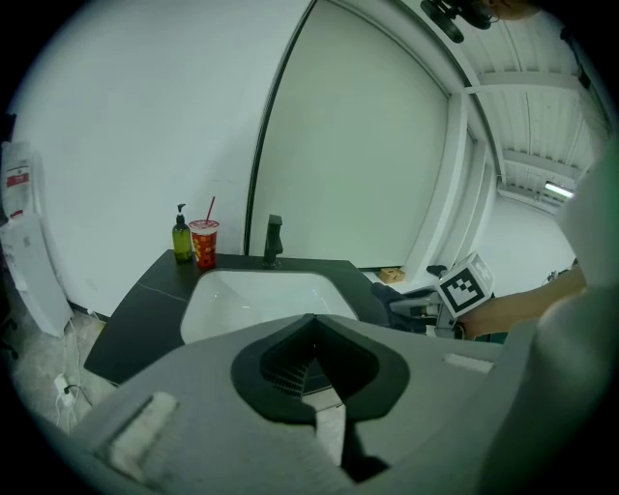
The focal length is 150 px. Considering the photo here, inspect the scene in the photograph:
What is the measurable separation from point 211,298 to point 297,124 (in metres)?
0.80

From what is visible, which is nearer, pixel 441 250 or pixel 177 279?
pixel 177 279

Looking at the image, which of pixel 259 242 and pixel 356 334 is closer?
pixel 356 334

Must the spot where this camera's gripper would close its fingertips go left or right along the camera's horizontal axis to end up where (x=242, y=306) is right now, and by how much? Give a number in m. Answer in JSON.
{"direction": "left", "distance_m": 0.209}

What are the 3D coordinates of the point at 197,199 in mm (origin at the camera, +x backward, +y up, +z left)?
(-470, 173, 433)

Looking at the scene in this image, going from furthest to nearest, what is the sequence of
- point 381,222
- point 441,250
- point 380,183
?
point 441,250 > point 381,222 > point 380,183

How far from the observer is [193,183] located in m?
0.44

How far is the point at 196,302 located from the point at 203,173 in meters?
0.45

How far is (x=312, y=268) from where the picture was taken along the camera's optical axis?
0.57 meters

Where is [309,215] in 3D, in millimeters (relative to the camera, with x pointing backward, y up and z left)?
(-807, 165, 4)

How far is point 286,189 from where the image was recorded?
706mm

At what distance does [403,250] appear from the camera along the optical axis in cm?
126.3

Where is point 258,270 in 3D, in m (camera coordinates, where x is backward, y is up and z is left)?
(-0.468, -0.087, 0.171)

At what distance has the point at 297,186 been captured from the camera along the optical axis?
71.6cm

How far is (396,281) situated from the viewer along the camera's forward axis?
4.118 feet

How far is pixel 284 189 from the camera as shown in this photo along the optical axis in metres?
0.70

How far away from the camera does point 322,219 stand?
847 millimetres

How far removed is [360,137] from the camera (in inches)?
27.74

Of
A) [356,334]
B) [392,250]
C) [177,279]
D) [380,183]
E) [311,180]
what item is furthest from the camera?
[392,250]

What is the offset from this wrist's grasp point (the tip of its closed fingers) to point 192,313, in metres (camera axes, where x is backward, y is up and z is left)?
(-0.154, -0.107, 0.277)

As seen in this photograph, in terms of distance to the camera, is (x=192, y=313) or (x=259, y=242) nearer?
(x=192, y=313)

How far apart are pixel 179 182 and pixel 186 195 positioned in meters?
0.06

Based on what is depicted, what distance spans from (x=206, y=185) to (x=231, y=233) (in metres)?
0.22

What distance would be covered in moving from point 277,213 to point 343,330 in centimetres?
72.0

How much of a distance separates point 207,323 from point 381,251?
1.23m

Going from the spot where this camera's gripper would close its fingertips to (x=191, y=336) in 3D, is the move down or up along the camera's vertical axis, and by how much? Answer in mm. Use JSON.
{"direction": "down", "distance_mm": 136}

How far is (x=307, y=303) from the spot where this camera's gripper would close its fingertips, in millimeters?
388
